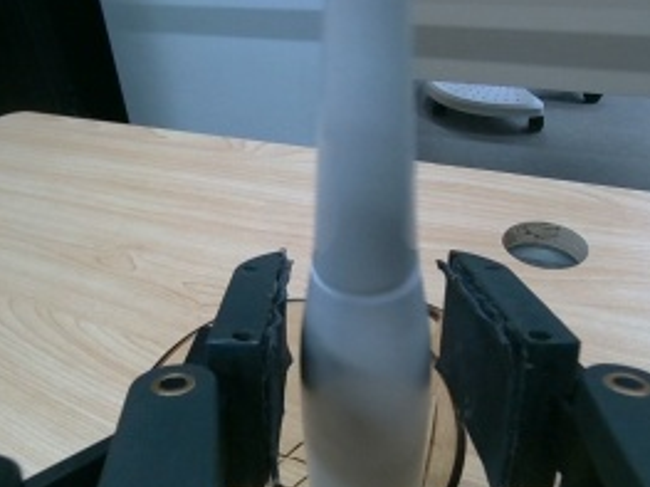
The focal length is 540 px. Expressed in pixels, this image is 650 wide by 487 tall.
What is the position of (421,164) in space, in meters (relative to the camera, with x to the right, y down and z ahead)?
(0.075, -0.062, 0.425)

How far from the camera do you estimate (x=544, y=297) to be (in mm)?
291

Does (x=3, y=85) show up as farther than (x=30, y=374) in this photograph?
Yes

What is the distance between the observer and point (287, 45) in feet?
4.532

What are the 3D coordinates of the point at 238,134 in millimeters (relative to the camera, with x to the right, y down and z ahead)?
(-256, -320, 1594)

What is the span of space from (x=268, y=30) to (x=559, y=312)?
1271 mm

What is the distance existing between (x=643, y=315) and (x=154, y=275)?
0.275 metres

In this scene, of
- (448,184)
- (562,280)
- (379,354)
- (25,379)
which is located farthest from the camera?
(448,184)

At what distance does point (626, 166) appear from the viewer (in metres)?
1.492

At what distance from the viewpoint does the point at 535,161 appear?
154.8cm

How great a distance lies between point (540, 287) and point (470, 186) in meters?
0.116

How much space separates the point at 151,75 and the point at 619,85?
1.238m

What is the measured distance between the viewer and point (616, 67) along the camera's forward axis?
1.152 m

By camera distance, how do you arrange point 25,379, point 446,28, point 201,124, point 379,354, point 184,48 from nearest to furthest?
point 379,354, point 25,379, point 446,28, point 184,48, point 201,124

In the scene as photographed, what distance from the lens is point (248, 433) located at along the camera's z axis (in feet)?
0.242

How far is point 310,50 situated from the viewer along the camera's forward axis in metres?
1.361

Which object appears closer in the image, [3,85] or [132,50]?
[3,85]

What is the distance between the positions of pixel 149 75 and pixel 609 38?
1.216m

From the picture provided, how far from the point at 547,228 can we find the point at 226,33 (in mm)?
1284

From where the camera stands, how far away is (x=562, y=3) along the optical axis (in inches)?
44.24

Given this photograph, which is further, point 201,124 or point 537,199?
point 201,124

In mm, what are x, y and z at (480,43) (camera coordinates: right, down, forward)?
(353, -454, 1236)

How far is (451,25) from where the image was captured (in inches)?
48.80
